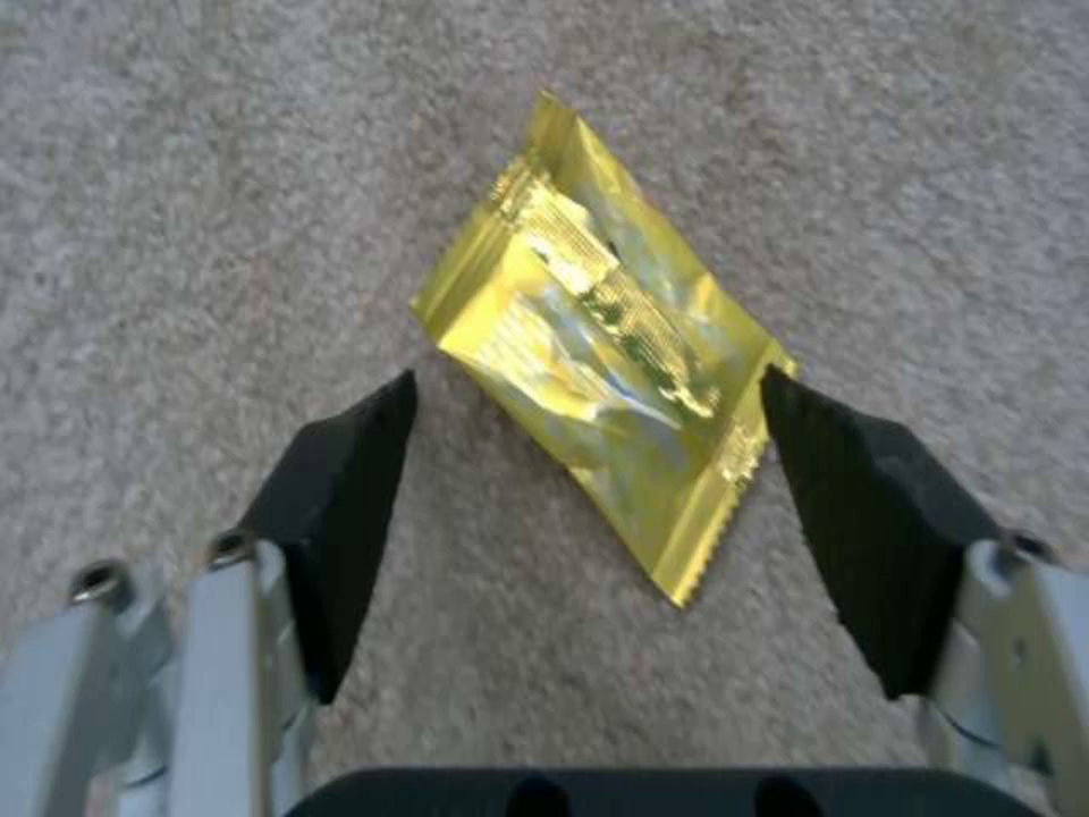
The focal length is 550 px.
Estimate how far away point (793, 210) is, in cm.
13.2
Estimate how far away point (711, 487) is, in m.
0.12
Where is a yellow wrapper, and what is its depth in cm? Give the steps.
Position in the image: (600, 375)
Endpoints: (527, 429), (704, 266)
Size in pixels = sqrt((704 - 527)^2 + (429 - 266)^2) = 241 px
Actual size: about 5.0 cm
Distance = focal length * actual size / size in pixels = 550 * 5.0 / 241 = 11.4 cm
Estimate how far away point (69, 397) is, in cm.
11.2
